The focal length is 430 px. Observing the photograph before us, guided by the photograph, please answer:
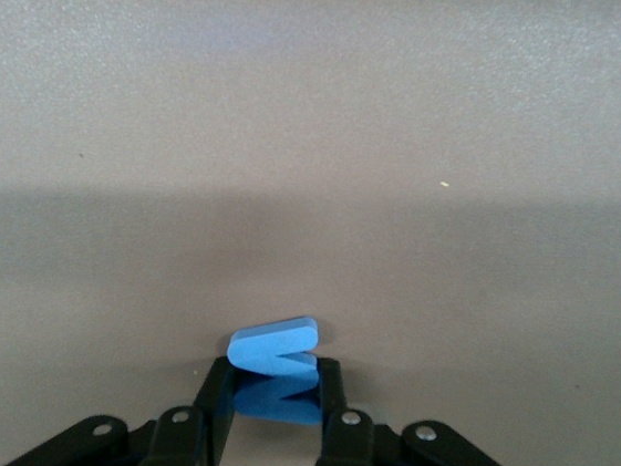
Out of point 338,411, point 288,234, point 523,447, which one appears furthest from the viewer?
point 523,447

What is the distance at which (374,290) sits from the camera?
0.15 metres

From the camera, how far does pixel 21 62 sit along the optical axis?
0.414ft

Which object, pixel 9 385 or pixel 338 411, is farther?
pixel 9 385

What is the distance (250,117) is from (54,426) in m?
0.13

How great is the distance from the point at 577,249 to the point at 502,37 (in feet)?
0.25

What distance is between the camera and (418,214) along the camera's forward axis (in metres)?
0.14

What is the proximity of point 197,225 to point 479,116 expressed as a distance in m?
0.10

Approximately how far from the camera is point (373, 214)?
0.14 metres

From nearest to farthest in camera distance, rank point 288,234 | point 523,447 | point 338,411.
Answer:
point 338,411 < point 288,234 < point 523,447

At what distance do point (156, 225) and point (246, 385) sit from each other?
0.06 meters

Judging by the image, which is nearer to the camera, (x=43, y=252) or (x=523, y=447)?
(x=43, y=252)

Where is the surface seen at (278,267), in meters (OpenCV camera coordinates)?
(-0.011, 0.012, 0.144)

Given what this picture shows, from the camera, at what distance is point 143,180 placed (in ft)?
0.45

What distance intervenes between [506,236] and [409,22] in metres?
0.08

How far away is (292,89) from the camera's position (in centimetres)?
13.2

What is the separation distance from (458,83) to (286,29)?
0.182ft

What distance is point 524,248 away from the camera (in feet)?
0.48

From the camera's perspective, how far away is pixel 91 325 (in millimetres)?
146

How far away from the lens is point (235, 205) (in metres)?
0.14

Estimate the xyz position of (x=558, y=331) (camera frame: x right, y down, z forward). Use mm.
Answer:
(89, 36, 155)

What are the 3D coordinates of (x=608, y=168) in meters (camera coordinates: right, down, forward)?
(0.098, -0.021, 0.142)
